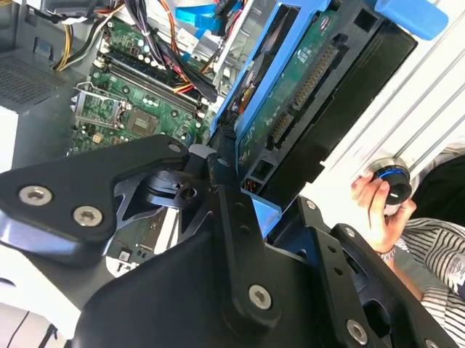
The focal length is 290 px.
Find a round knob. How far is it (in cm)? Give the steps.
Location: (389, 170)
Edge pixels: (382, 159), (404, 200)
Span in pixels = sqrt((404 - 382)^2 + (200 - 159)^2) = 47 px
Physical span ≈ 7.4 cm
Distance = focal length * physical span / span in pixels = 290 * 7.4 / 47 = 45.7 cm
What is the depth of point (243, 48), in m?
0.390
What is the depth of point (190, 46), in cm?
34.1
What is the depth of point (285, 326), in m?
0.066
